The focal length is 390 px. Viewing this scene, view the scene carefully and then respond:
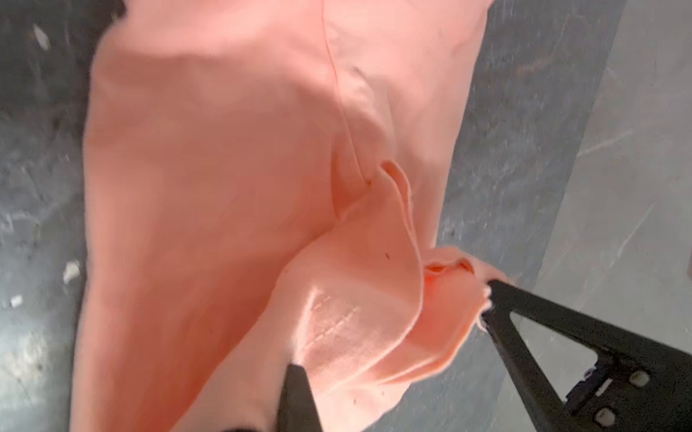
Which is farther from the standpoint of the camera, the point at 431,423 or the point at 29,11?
the point at 431,423

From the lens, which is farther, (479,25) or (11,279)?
(479,25)

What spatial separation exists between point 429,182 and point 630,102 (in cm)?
49.0

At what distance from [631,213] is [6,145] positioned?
70.3 cm

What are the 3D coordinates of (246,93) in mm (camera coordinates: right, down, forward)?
(-37, -42, 135)

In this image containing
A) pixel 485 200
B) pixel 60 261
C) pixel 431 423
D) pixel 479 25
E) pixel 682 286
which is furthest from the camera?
pixel 682 286

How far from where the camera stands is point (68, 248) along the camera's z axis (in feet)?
0.37

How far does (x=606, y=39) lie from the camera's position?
0.52 m

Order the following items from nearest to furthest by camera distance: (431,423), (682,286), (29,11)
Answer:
(29,11) < (431,423) < (682,286)

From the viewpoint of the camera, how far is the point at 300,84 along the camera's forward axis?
0.15 m

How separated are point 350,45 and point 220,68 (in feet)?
0.20

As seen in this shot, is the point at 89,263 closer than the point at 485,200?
Yes

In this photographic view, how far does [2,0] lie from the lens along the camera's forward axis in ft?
0.26

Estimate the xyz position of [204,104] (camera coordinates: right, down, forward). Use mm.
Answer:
(-49, -37, 126)

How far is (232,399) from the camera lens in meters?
0.09

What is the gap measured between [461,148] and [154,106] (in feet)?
0.79

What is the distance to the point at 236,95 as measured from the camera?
0.13 m

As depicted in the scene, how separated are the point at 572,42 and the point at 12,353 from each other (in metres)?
0.50

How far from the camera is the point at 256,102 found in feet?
0.46

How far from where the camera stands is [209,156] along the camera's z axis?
13.4cm

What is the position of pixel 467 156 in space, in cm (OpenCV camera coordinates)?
(9.0, -4.5, 32.1)

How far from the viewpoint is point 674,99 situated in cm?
57.4

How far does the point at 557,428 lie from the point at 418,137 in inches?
5.53
